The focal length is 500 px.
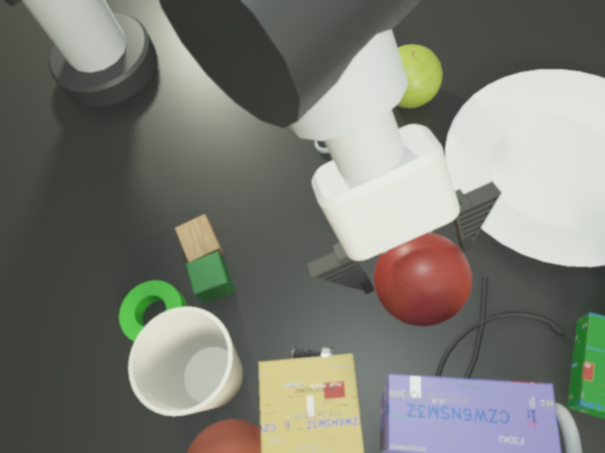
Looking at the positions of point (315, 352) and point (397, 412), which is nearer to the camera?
point (397, 412)

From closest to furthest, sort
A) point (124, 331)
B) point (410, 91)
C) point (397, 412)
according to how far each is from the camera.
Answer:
point (397, 412)
point (124, 331)
point (410, 91)

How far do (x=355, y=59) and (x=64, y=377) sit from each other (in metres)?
0.417

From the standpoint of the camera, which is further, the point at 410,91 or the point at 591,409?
the point at 410,91

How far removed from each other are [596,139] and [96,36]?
550 millimetres

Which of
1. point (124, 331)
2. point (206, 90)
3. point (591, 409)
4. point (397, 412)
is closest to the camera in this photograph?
point (397, 412)

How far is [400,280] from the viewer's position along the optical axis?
14.71 inches

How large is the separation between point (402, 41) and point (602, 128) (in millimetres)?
244

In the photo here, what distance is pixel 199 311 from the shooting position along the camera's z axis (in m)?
0.401

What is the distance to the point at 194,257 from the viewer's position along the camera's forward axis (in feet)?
1.643

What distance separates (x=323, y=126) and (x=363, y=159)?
42mm

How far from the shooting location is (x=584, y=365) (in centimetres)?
40.9

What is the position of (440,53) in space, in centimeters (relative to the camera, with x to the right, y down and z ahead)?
(16.3, -20.5, 59.4)

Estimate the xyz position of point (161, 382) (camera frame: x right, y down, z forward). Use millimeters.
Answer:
(-119, 132, 422)

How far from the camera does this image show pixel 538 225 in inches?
19.15

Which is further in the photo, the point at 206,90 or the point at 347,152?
the point at 206,90

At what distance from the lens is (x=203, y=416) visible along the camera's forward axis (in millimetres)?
454

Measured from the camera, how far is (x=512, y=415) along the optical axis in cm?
27.2

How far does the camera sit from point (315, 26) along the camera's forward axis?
0.689ft

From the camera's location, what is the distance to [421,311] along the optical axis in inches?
14.79

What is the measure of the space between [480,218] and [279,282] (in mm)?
210

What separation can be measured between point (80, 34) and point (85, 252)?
239mm

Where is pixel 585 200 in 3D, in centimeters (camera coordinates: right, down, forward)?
(27.8, -2.6, 49.3)
